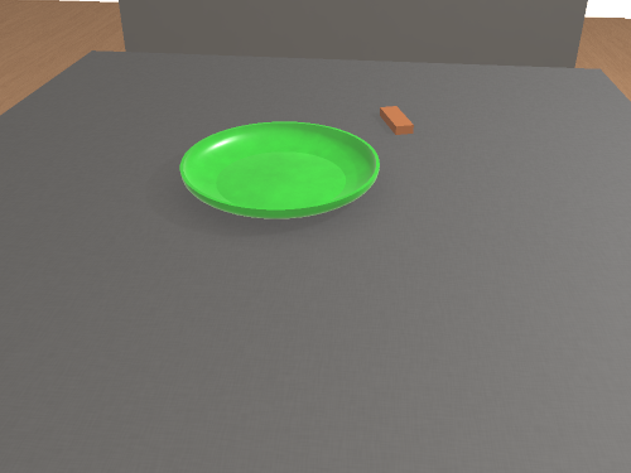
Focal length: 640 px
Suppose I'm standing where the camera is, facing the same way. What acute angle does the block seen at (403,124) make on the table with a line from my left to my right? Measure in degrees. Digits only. 77
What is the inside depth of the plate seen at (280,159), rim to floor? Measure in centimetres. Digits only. 2.7
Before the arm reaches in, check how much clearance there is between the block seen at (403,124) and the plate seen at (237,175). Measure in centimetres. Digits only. 9.5
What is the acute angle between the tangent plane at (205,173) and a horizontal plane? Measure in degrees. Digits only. 21
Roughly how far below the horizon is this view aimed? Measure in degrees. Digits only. 33
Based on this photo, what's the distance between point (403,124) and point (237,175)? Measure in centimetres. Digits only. 26.8
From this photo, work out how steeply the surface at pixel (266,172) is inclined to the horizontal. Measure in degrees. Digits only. 0
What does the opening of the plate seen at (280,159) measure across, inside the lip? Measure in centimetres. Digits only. 23.5
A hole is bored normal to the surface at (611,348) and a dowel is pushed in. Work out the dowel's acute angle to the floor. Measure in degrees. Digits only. 90
